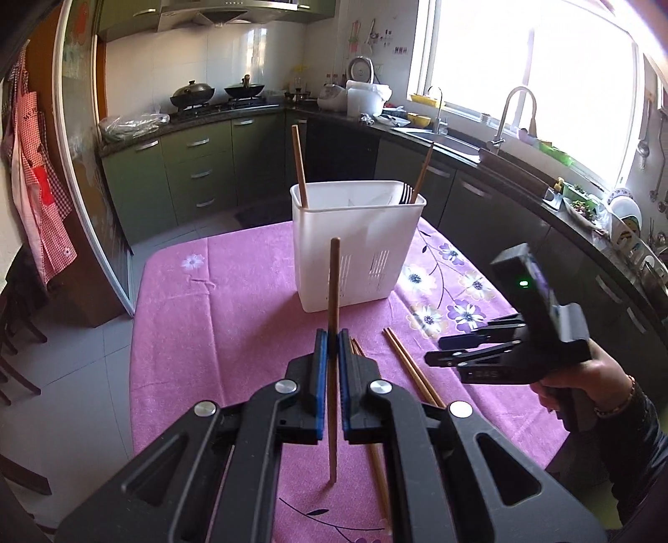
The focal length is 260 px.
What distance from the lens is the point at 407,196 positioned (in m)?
0.296

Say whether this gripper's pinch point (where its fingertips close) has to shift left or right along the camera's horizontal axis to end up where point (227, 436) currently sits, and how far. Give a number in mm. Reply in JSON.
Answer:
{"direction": "left", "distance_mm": 30}

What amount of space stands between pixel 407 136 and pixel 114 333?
1731 mm

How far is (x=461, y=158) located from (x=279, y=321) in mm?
879

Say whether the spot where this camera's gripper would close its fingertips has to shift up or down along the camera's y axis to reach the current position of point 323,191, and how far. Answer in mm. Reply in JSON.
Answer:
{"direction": "up", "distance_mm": 129}

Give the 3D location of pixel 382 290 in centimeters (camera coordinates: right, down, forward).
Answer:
(7.2, 2.2, 35.3)

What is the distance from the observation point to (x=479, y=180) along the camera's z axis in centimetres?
75.1

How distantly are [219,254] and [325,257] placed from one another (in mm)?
234

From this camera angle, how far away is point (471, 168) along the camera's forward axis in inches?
29.79

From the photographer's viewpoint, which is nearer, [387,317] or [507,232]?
[387,317]

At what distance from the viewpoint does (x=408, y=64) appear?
1.195 meters

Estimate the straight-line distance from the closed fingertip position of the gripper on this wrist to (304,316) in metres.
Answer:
0.210

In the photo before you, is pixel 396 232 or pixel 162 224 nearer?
pixel 396 232

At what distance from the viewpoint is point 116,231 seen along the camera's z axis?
1.187m

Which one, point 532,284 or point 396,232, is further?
point 396,232

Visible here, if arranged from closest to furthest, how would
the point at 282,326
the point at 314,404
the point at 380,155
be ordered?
the point at 314,404, the point at 282,326, the point at 380,155

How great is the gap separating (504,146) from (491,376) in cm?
137.2

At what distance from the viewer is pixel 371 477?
0.631 ft

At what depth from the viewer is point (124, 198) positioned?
46.18 inches

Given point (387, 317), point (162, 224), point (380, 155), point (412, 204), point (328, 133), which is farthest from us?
point (162, 224)

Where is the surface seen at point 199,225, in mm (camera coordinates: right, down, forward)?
(-962, -359, 1692)

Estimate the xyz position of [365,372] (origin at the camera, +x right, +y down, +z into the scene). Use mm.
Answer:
(13, 37, 91)

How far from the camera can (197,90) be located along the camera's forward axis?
1179 mm

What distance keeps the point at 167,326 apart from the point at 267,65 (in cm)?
229.6

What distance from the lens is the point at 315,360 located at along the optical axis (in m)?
0.095

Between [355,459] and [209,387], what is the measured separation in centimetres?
17.6

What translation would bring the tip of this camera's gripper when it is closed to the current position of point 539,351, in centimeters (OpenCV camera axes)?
(17.1, 2.8, 2.1)
